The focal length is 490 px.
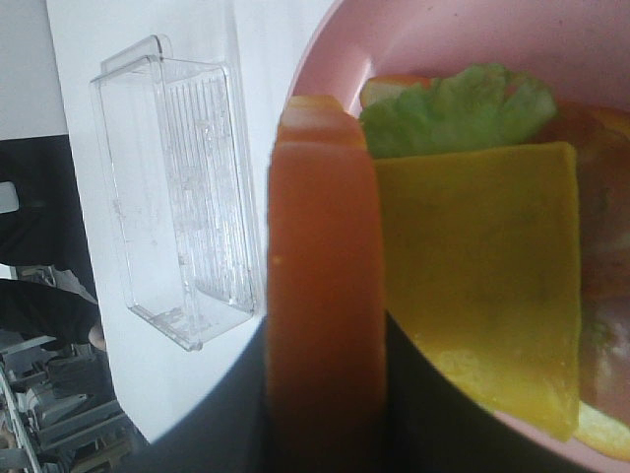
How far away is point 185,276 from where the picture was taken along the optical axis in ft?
1.295

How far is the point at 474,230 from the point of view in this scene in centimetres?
15.5

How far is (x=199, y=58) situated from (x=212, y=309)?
0.183 meters

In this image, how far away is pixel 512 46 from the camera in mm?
166

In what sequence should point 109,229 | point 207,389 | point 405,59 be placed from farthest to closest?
1. point 109,229
2. point 207,389
3. point 405,59

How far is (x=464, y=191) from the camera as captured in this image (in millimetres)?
158

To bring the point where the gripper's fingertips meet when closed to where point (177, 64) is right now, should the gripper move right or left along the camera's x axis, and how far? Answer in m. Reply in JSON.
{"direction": "left", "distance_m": 0.085}

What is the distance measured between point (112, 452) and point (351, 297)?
12.538 feet

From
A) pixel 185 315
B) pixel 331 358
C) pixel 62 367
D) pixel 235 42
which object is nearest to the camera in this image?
pixel 331 358

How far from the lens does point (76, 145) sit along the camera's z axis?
65.8 cm

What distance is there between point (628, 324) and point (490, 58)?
0.315ft

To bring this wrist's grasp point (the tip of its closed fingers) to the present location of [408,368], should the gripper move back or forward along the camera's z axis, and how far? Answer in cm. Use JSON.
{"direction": "back", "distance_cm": 3.2}

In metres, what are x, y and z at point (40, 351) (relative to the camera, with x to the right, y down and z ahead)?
(-1.987, 0.956, 3.606)

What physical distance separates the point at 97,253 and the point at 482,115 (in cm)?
63.1

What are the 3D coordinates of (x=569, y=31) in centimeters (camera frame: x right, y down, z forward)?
(7.7, -5.7, 15.1)

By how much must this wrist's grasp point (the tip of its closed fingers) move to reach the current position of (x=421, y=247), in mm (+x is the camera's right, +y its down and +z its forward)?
(37, -21, 51)

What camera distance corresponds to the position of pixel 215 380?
0.433 meters

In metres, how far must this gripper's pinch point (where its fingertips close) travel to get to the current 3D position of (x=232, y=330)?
0.277

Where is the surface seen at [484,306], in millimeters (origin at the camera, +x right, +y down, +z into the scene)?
(53, 27, 155)

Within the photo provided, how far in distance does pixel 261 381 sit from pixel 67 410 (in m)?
3.904

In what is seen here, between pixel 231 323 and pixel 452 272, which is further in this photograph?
pixel 231 323

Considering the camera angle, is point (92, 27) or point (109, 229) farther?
point (109, 229)

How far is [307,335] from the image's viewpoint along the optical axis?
0.260 feet

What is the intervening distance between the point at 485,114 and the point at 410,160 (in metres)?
0.032

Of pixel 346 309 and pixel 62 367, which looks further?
pixel 62 367

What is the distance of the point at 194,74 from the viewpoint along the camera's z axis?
0.337m

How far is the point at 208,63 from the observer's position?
0.331m
